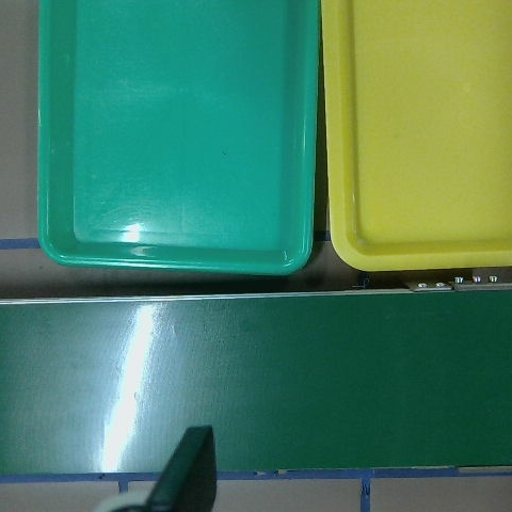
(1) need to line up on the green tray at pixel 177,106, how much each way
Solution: left by 153 mm, then up by 171 mm
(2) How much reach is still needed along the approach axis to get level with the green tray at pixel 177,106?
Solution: 323 mm
